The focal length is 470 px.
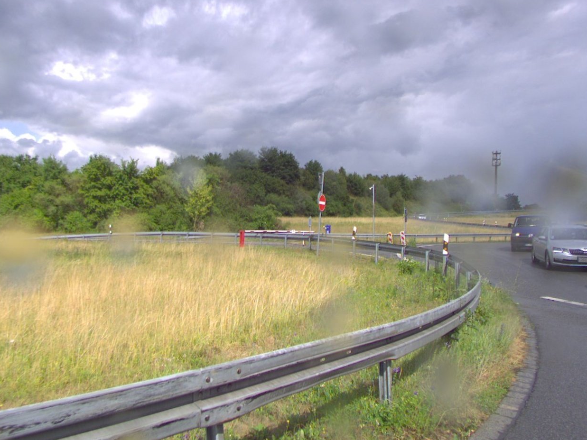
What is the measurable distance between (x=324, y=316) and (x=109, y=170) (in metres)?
49.6

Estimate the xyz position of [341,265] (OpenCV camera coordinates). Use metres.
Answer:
(1.79, 1.69, 18.28)

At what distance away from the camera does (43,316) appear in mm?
7852

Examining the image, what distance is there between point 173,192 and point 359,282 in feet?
138

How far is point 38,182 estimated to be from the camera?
51.4 meters

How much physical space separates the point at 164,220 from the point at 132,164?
7.58 metres

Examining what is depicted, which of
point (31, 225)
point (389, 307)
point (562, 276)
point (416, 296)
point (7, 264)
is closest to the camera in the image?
point (389, 307)

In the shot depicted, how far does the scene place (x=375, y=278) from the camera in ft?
48.8

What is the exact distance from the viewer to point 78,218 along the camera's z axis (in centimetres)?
4919

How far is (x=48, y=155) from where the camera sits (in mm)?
53177

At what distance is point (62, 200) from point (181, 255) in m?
32.2

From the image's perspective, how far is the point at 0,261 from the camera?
67.3 ft

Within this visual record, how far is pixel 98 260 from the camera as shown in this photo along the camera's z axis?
70.2ft

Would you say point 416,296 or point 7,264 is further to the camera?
point 7,264

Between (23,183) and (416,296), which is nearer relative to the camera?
(416,296)

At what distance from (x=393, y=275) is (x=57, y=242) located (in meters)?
23.0

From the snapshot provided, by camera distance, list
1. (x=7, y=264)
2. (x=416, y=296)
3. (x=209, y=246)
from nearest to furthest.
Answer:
(x=416, y=296) < (x=7, y=264) < (x=209, y=246)

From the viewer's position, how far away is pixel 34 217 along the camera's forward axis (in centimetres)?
4772

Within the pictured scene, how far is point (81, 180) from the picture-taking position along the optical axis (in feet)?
162

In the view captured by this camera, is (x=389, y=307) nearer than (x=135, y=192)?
Yes

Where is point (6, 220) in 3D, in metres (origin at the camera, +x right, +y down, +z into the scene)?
(-31.01, -0.04, 47.90)

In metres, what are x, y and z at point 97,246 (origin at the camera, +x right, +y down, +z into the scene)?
(-12.46, 1.62, 28.67)

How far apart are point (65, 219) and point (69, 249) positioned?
2565 cm
